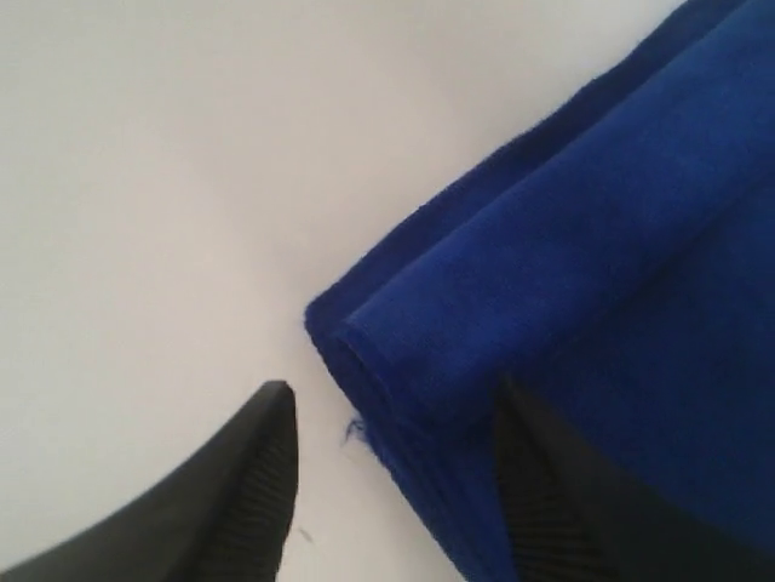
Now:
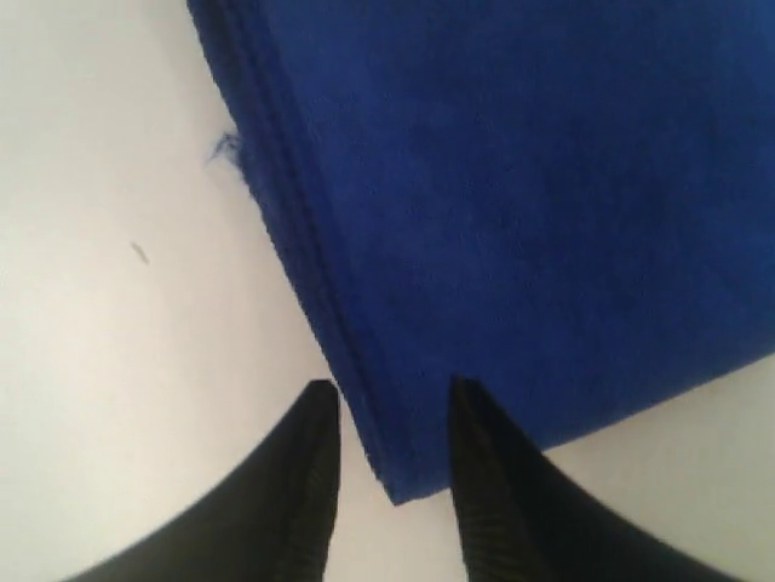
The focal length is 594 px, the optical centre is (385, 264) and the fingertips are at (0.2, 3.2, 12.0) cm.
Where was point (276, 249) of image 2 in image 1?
[411, 503]
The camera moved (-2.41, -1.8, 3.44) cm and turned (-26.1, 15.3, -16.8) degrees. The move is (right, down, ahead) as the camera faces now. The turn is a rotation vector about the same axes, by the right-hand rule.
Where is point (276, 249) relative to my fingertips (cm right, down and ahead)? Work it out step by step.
In image 1: (411, 503)
Lens distortion: small
Without the rotation = (411, 503) rotated by (26.1, -15.3, 16.8) degrees = (224, 200)
Disparity in x = 224 - 276 = -52 px
Pixels from centre = 224 - 385 = -161 px
Depth = (focal length * move right - pixels from centre * move ahead) / disparity = (594 * (-2.41) - (-161) * 3.44) / (-52) = (-1431.54 - (-553.84)) / (-52) = -877.7 / (-52) = 16.9 cm
Right of the camera = (x - centre x) * depth / focal length = (276 - 385) * 16.9 / 594 = -3.1 cm
Down from the camera = (y - centre y) * depth / focal length = (249 - 264) * 16.9 / 594 = -0.4 cm
From the fingertips = (right, down, depth) - fingertips = (-3.1, -0.4, 16.9) - (0.2, 3.2, 12.0) = (-3.3, -3.6, 4.9) cm
Is that point where the fingertips would close? no
